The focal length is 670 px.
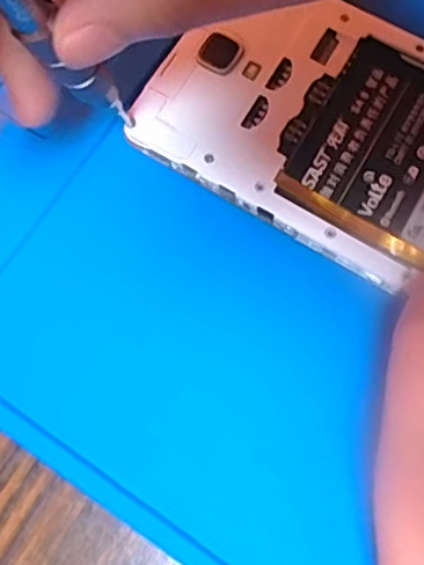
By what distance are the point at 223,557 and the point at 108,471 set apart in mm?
35

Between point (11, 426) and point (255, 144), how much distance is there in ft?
0.320

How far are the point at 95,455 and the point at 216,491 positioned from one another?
0.105ft

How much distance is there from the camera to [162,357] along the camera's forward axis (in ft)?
0.637

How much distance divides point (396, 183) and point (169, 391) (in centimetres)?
8.4

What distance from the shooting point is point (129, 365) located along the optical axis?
0.193m

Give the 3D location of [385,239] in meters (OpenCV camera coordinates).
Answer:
(0.047, -0.012, 0.178)

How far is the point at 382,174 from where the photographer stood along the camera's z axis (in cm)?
18.3

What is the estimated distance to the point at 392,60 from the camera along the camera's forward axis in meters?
0.186

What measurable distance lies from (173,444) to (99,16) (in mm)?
113

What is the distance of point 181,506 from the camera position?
183 mm

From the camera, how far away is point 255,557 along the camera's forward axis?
179 mm

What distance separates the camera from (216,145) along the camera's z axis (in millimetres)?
186

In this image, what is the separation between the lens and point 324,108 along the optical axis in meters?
0.187

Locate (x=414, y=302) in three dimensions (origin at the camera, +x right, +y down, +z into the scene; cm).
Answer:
(4.5, 0.4, 14.9)

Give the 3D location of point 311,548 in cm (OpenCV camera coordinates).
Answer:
(2.6, 6.5, 18.0)

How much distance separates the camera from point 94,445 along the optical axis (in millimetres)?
187
